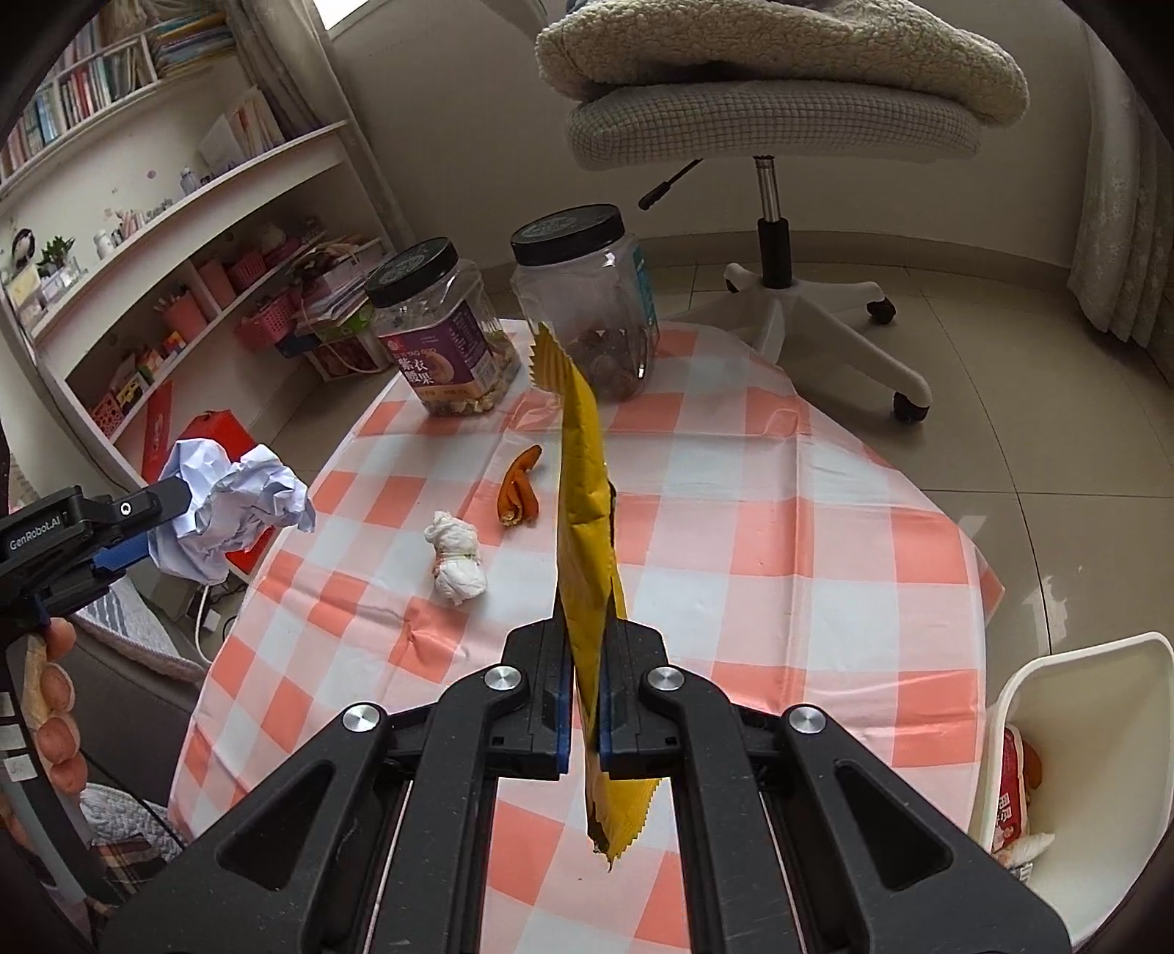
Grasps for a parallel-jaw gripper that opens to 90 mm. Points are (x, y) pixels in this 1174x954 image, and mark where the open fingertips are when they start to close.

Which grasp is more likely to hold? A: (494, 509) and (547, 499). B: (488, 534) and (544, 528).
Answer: A

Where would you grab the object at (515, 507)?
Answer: [[493, 501], [542, 477]]

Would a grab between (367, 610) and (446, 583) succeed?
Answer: No

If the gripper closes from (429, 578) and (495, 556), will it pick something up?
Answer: Yes

